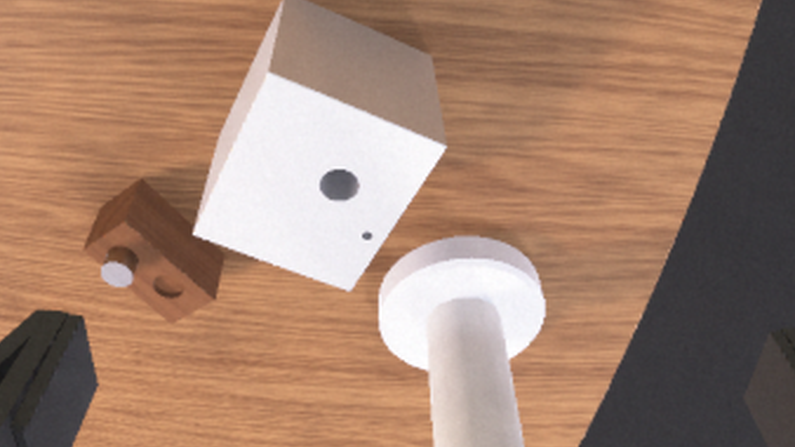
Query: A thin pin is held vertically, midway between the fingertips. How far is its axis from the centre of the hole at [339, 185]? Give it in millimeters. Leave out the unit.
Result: 94
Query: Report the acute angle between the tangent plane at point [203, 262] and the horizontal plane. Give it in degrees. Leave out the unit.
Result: 90
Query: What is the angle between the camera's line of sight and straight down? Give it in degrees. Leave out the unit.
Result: 40
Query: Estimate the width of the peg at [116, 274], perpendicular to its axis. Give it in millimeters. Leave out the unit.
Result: 16
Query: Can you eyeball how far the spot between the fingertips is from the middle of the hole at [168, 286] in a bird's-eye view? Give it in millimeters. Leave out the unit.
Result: 211
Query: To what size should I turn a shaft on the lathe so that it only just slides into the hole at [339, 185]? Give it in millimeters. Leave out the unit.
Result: 15
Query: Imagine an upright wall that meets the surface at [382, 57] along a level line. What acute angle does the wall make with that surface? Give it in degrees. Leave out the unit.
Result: 0
